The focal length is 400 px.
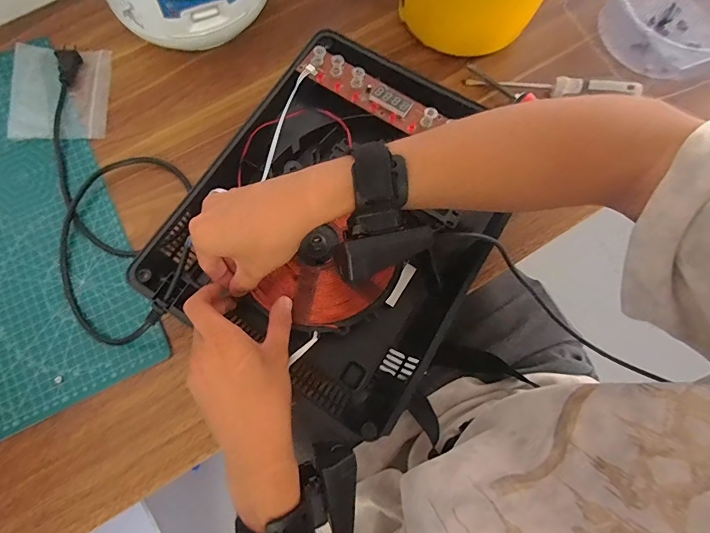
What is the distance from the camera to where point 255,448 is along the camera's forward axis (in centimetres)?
26.2

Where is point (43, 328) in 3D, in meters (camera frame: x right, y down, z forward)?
(-0.318, 0.064, 0.371)

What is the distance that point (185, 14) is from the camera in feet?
1.359

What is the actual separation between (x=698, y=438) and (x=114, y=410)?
43.6cm

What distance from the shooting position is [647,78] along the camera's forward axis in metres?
0.513

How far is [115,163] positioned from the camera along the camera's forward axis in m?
0.428

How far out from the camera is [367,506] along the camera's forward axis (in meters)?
0.460

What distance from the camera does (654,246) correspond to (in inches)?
10.75

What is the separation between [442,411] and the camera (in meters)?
0.489

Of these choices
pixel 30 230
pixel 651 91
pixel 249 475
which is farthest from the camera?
pixel 651 91

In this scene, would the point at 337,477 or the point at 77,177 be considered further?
the point at 77,177

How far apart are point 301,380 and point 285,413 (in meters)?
0.075

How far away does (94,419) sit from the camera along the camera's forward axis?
1.166 ft

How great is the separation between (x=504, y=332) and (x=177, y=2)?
0.556m

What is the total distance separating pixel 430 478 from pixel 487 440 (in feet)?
0.221

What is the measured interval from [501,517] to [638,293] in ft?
0.592

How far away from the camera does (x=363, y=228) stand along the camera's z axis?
0.290 m

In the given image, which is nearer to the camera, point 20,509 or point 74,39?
point 20,509

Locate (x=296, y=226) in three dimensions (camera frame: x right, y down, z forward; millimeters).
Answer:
(-41, -26, 267)

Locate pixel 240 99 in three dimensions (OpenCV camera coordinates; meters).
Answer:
(-0.140, -0.198, 0.468)

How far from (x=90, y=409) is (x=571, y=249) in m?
0.617

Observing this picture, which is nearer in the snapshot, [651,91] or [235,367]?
[235,367]

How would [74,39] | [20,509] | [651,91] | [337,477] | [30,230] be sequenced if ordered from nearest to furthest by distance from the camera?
[337,477]
[20,509]
[30,230]
[74,39]
[651,91]
